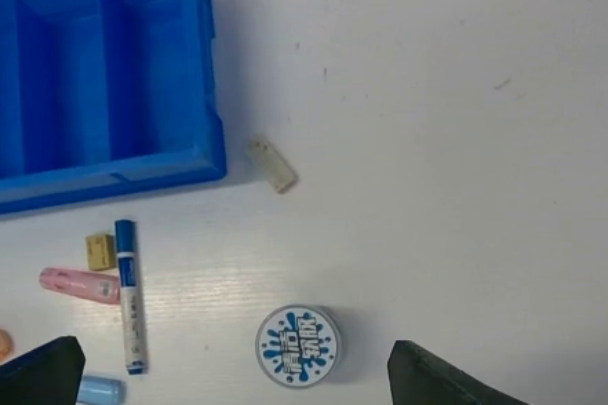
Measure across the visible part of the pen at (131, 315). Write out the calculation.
Real size ≈ 14.2 cm
Edges: (124, 220), (136, 374)
Size in pixels = √((136 - 124)² + (374 - 220)²) = 154 px
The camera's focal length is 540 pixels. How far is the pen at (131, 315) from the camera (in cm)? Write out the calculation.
Distance = focal length · real size / size in pixels = 540 · 14.2 / 154 = 49.8 cm
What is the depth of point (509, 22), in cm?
44.8
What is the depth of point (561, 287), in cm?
42.8
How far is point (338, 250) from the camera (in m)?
0.468
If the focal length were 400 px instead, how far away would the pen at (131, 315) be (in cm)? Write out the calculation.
Distance = focal length · real size / size in pixels = 400 · 14.2 / 154 = 36.9 cm
